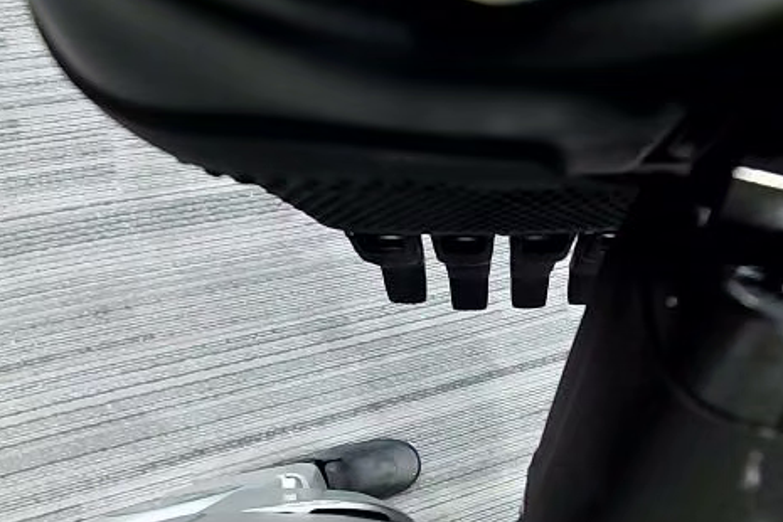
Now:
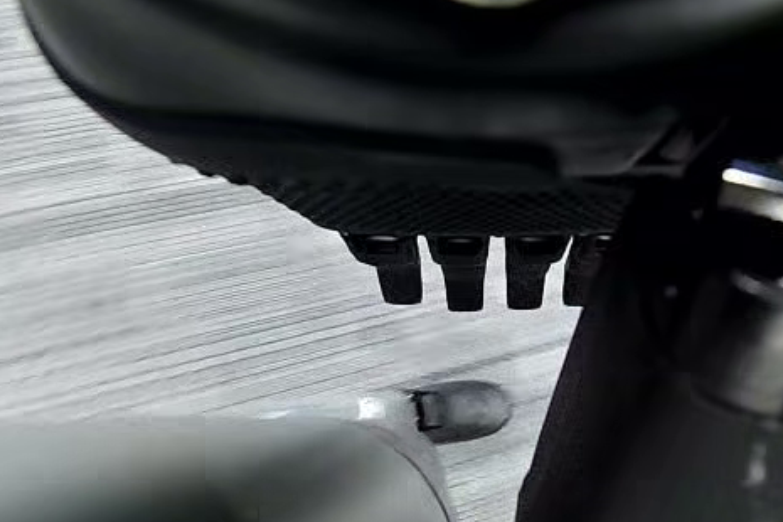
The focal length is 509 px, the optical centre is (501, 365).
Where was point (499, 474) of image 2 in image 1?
[501, 486]
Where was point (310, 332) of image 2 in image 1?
[315, 344]
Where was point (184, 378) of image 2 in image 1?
[190, 387]
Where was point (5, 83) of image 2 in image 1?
[11, 86]
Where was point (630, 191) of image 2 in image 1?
on the gripper
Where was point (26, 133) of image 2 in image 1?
[31, 138]
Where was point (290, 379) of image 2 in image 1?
[296, 390]
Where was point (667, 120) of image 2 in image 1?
on the gripper
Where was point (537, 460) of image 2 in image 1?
on the gripper
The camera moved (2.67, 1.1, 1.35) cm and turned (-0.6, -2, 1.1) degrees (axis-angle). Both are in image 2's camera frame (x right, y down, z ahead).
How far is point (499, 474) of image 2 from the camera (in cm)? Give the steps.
In image 1: (501, 486)
Lens distortion: small
Corrected for the turn = (501, 486) rotated by (0.6, 2, -1.1) degrees = (521, 480)
Shift in x = 521 - 499 = 22 px
Pixels from centre = 521 - 501 = 20 px
Depth = (focal length * move right - pixels from centre * move ahead) / shift = (509 * 2.67 - 20 * 1.35) / 22 = (1359.03 - 27) / 22 = 1332.03 / 22 = 60.5 cm
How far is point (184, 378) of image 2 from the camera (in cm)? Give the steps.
In image 1: (190, 387)
Lens distortion: small
Corrected for the turn = (190, 387) rotated by (0.6, 2, -1.1) degrees = (214, 387)
Shift in x = 214 - 184 = 30 px
Pixels from centre = 214 - 501 = -287 px
Depth = (focal length * move right - pixels from centre * move ahead) / shift = (509 * 2.67 - (-287) * 1.35) / 30 = (1359.03 - (-387.45)) / 30 = 1746.48 / 30 = 58.2 cm
